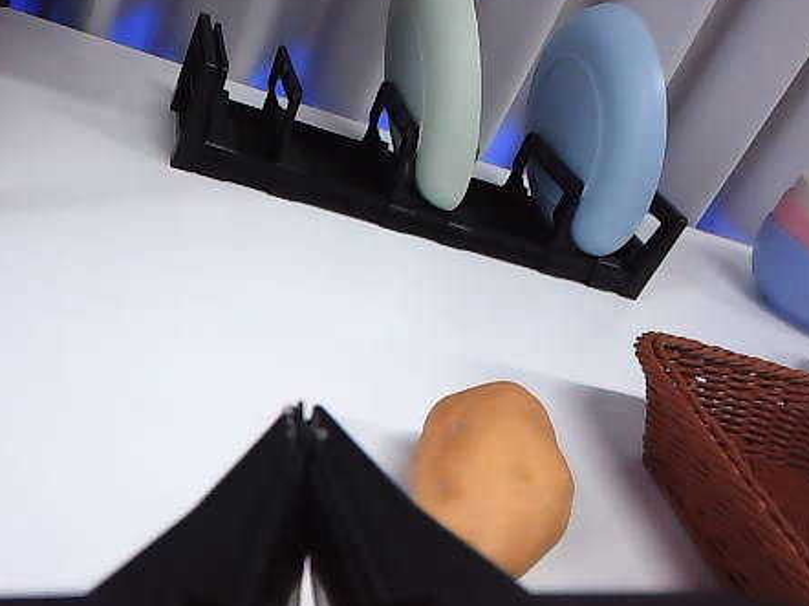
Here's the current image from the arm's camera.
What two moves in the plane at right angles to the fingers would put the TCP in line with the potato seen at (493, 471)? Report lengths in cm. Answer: Right by 7.1 centimetres and down by 11.0 centimetres
